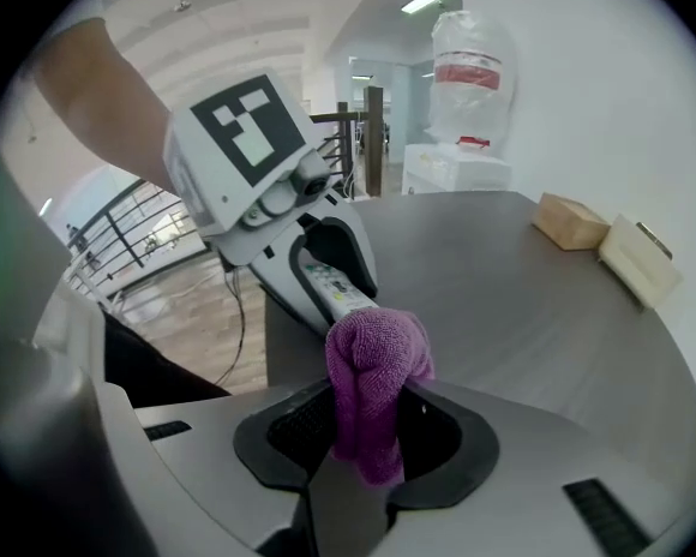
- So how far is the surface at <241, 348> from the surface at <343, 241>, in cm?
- Approximately 117.7 centimetres.
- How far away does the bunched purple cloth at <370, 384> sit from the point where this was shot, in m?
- Roughly 0.080 metres.
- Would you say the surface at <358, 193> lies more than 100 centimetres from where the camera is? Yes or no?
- yes
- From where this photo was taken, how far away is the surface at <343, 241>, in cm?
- It's roughly 17.3 centimetres from the lens.
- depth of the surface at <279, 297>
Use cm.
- 12.8 centimetres, roughly.
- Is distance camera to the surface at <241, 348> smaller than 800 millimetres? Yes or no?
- no
